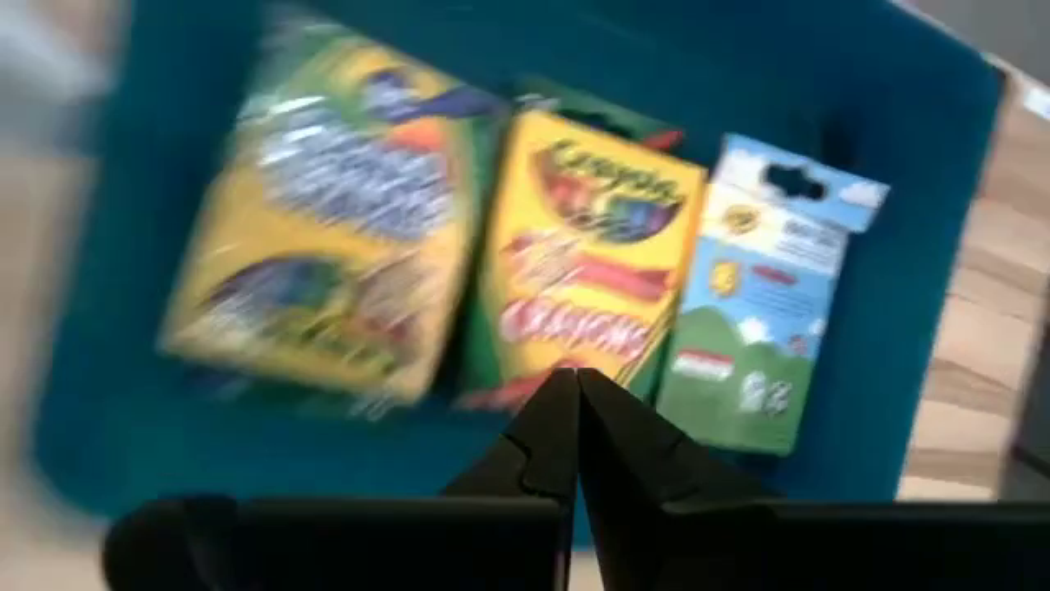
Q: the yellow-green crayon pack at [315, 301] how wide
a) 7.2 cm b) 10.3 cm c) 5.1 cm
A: a
